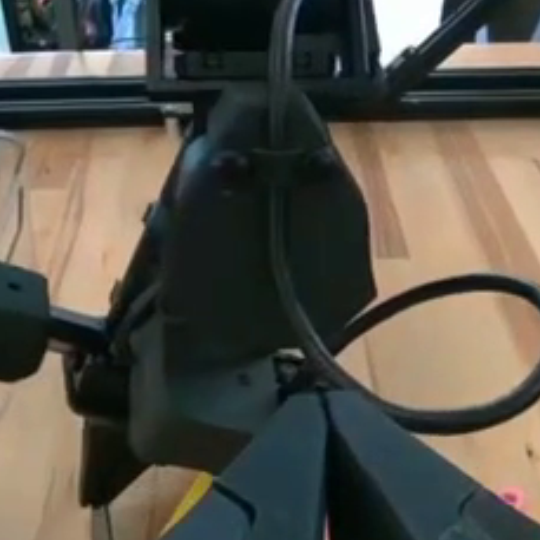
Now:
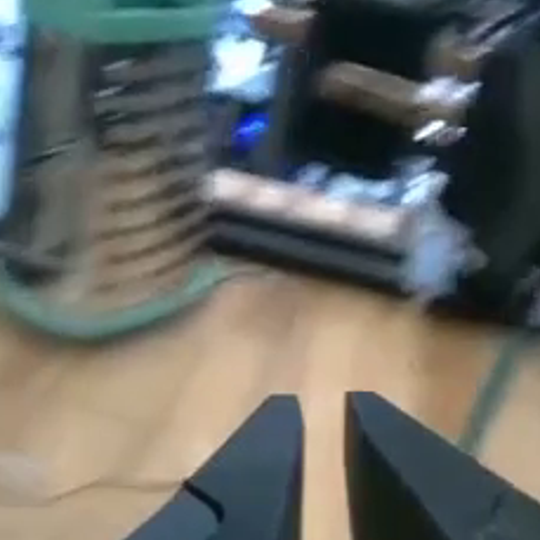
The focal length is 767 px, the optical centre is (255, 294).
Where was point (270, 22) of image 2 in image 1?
out of view
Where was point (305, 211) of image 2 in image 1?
[72, 71]
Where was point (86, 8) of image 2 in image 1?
out of view
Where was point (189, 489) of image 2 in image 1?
on the gripper
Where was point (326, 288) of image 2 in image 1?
[99, 134]
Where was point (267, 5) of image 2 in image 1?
out of view
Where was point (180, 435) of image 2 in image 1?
out of view
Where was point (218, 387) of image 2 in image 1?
[14, 237]
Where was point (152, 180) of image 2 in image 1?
out of view
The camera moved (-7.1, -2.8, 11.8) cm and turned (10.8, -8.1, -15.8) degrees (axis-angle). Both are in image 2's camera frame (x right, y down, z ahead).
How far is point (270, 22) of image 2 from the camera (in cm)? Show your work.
Match in image 1: out of view, so can't triangulate
Depth ≈ 173.5 cm
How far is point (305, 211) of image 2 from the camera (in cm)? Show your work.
Match in image 1: (72, 71)
Lens distortion: small
Without the rotation = (72, 71) rotated by (-10.8, 8.1, 15.8) degrees = (232, 198)
Parallax in x = 232 - 305 = -73 px
Pixels from centre = 232 - 255 = -23 px
Depth = (focal length * move right - pixels from centre * move ahead) / parallax = (767 * (-7.1) - (-23) * 11.8) / (-73) = (-5445.7 - (-271.4)) / (-73) = -5174.3 / (-73) = 70.9 cm
